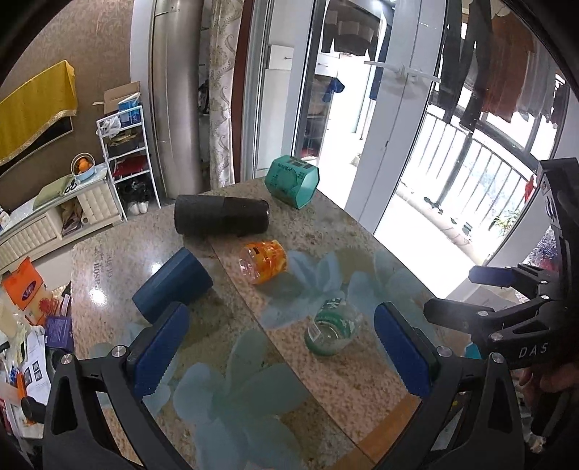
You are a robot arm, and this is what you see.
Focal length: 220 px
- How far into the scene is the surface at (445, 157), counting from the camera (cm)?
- Depth: 164.6 cm.
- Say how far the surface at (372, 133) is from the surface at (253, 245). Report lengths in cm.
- About 63.2 cm.
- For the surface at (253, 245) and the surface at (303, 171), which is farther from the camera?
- The surface at (303, 171) lies farther out.
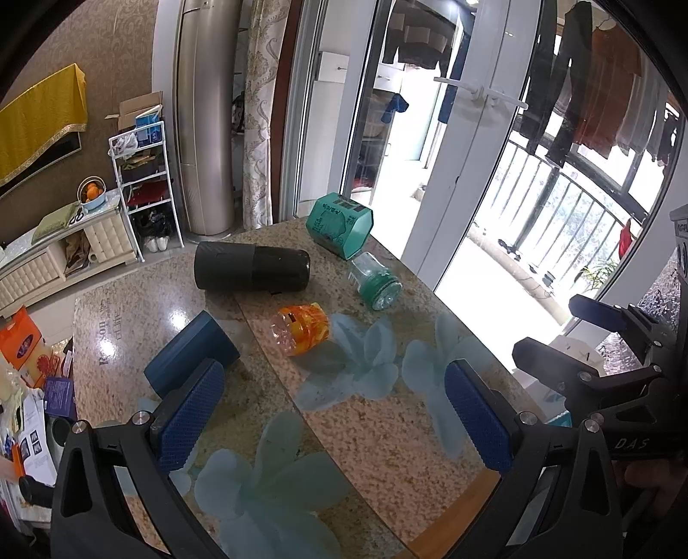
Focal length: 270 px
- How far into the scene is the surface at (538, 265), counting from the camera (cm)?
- Depth: 178.4 cm.
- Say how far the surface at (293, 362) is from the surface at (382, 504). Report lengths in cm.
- About 21.9 cm.
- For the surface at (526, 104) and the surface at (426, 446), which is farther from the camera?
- The surface at (526, 104) lies farther out.
